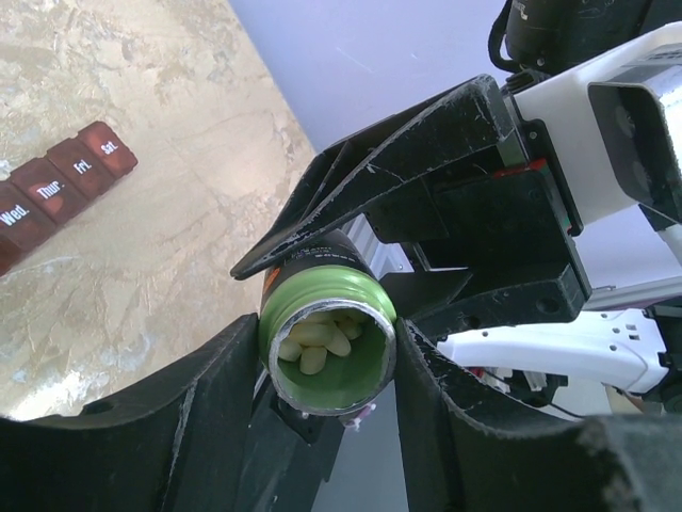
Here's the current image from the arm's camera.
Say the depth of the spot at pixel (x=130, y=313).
30.9 cm

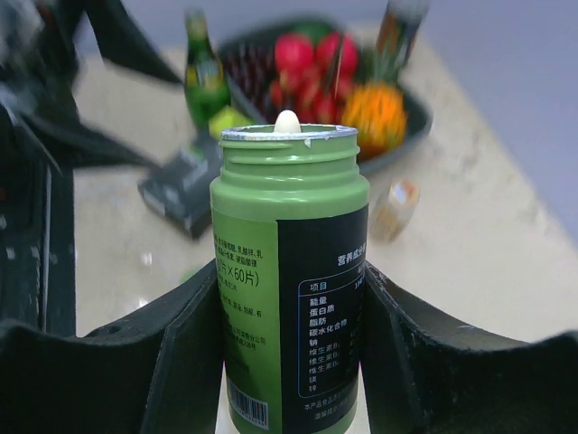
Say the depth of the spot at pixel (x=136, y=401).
6.3 cm

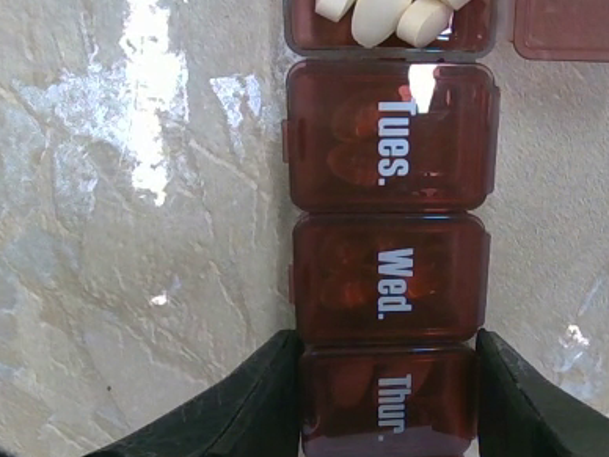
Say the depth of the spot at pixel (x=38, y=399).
15.9 cm

